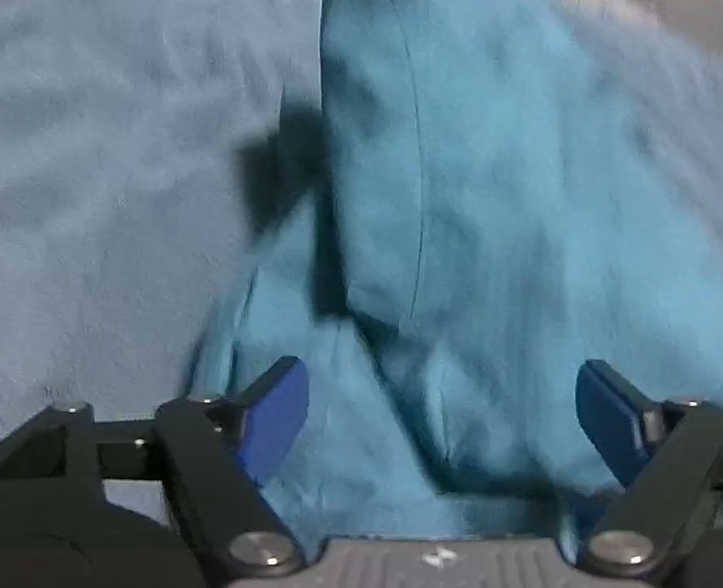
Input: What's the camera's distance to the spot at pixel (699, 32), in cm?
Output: 182.8 cm
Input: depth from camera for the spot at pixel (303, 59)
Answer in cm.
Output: 42.3 cm
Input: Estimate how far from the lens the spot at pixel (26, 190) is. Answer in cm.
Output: 24.9 cm
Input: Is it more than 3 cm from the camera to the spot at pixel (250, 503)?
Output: yes
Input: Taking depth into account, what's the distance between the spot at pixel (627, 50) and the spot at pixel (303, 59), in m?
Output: 0.599 m
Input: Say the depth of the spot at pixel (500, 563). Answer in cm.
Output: 6.2 cm
